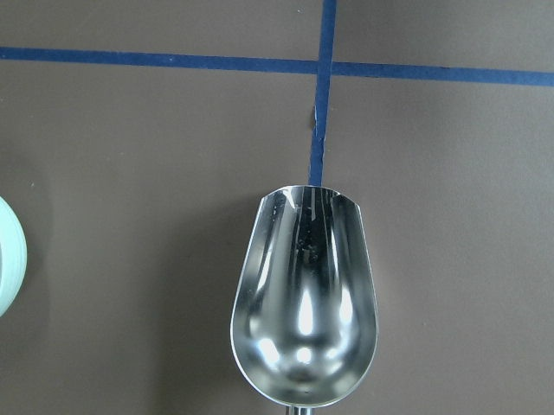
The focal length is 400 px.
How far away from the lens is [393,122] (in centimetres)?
29.4

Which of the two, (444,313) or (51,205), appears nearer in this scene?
(444,313)

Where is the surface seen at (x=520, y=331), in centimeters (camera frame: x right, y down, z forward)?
(17.5, 9.1, 28.8)

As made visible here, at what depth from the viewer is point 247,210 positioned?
0.999ft

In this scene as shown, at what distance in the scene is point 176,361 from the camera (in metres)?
0.310

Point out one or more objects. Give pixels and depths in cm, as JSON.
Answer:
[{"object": "empty metal scoop", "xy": [305, 302], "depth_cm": 27.6}]

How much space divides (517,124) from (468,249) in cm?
9.6

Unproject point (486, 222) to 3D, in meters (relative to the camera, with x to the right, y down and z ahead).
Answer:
(0.150, 0.012, 0.290)

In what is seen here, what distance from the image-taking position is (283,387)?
0.877 ft

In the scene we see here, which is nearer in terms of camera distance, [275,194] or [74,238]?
[275,194]

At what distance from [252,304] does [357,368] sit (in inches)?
3.19

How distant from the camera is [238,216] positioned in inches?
12.01

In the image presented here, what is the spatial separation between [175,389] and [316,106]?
0.796 ft

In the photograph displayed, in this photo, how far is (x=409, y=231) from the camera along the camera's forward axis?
0.966 feet

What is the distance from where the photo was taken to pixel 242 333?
271mm

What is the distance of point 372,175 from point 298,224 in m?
0.067

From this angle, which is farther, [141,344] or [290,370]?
[141,344]

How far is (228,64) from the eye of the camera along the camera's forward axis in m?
0.304
